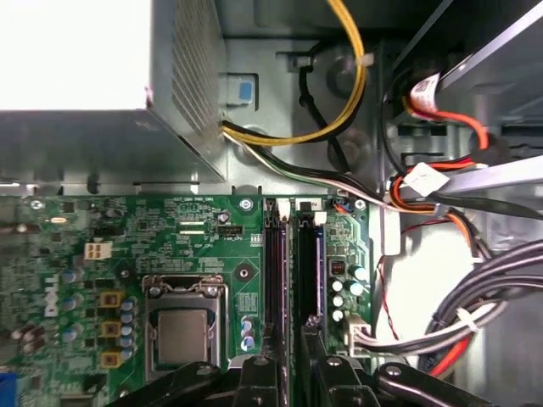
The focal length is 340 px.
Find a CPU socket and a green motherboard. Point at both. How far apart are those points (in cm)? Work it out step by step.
CPU socket: pixel (182, 331), depth: about 20.6 cm
Green motherboard: pixel (128, 246), depth: about 21.3 cm
Gap in the image plane: about 6.3 cm
Depth gap = 21.3 - 20.6 = 0.7 cm
Straight-line distance = sqrt(gap in the image plane^2 + depth gap^2) = sqrt(6.3^2 + 0.7^2) = 6.3 cm
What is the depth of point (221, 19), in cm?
20.9
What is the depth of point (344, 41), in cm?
22.9
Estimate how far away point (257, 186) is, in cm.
22.5
